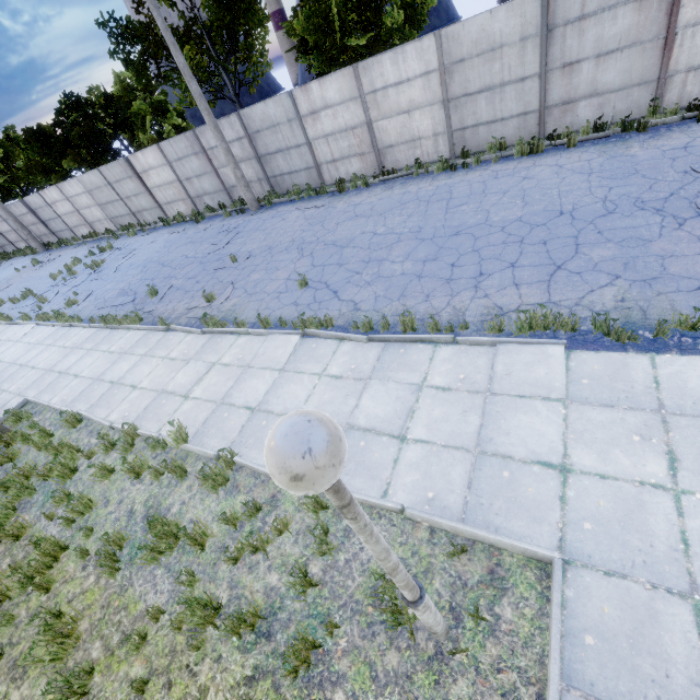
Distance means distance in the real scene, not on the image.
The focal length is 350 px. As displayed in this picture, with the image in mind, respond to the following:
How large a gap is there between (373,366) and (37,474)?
696cm

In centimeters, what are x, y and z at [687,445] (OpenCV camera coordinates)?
(376, 107, 390)

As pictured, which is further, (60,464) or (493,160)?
(493,160)

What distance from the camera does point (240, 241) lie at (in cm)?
1424

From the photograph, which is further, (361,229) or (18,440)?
(361,229)

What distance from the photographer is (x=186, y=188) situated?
1936 cm

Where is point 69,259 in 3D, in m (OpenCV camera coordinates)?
(-18.36, -5.91, 22.91)

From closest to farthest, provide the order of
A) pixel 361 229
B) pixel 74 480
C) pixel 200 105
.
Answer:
pixel 74 480, pixel 361 229, pixel 200 105

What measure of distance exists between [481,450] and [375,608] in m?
2.24

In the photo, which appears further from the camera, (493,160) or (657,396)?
(493,160)

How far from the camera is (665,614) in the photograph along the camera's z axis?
304 centimetres

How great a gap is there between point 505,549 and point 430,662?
4.23 feet

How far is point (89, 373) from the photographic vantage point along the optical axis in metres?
9.99

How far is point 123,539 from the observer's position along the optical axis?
5344mm

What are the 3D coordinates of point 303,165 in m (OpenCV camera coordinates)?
(-2.08, -8.24, 15.65)

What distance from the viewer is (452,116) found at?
1216 centimetres

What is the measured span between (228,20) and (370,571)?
21726mm

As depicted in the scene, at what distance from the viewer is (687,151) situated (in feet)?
27.1

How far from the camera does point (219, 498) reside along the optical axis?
5426 millimetres

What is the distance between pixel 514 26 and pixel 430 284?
8685 millimetres

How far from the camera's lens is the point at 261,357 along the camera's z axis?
7.74 metres

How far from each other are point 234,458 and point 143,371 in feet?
16.3

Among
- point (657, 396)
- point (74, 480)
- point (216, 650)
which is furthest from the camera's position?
point (74, 480)
